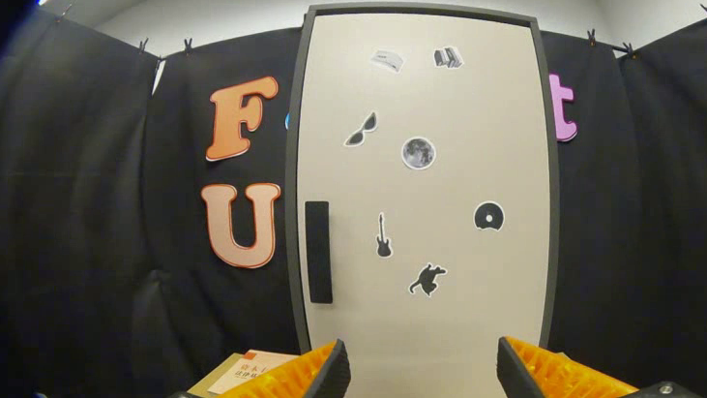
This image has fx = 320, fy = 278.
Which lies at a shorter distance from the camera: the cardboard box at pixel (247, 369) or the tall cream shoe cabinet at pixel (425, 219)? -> the tall cream shoe cabinet
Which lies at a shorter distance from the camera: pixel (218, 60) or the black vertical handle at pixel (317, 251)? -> the black vertical handle at pixel (317, 251)
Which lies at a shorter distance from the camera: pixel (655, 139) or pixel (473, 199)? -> pixel (473, 199)
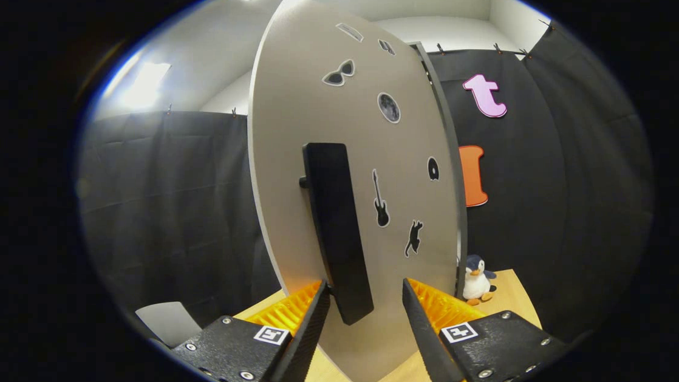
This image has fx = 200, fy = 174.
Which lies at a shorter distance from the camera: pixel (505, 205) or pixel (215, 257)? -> pixel (505, 205)
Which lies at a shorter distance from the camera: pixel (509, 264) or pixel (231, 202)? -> pixel (509, 264)
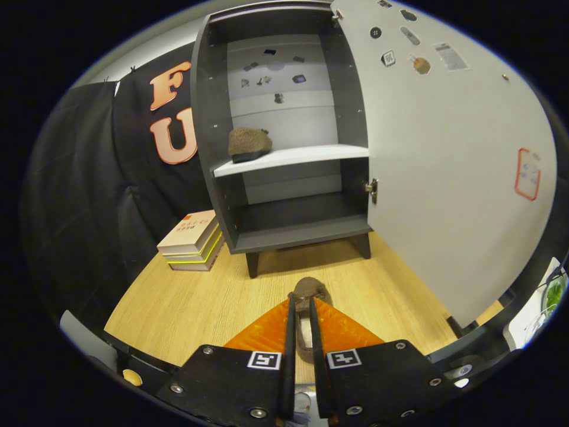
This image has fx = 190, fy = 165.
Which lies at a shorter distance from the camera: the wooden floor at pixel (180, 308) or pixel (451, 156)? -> pixel (451, 156)
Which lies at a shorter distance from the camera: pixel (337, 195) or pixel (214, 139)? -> pixel (214, 139)
